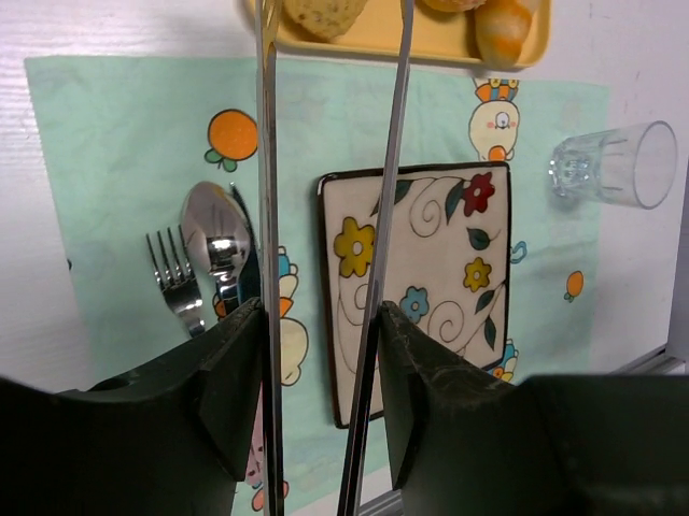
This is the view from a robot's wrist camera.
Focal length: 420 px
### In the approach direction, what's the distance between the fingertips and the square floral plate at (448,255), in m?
0.173 m.

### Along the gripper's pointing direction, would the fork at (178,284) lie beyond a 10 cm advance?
No.

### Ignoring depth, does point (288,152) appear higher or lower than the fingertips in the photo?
Higher.

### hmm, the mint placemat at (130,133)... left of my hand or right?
Left.

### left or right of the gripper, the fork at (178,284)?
Left.

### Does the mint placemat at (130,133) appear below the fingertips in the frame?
No.

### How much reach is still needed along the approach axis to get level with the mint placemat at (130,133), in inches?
5.4 in.

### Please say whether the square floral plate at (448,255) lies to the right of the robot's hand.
Yes.

